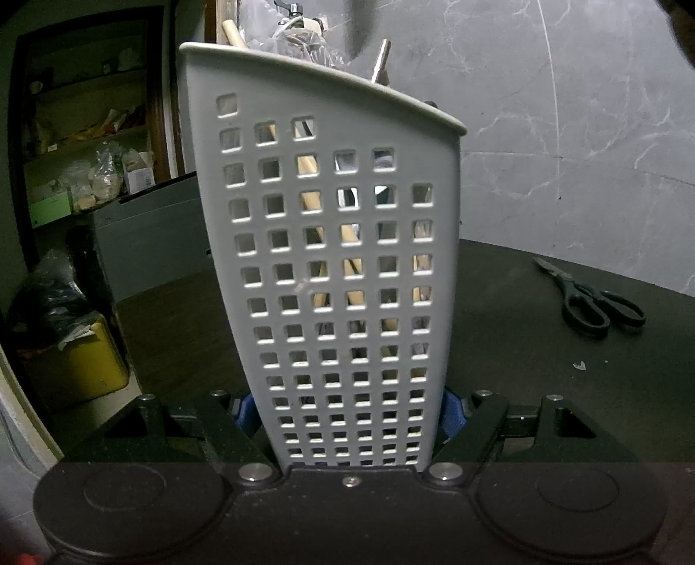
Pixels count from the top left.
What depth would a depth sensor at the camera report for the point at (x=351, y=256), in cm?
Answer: about 8.0 cm
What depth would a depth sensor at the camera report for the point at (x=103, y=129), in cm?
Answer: about 117.1 cm
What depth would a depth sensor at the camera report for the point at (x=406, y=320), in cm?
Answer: about 8.8 cm
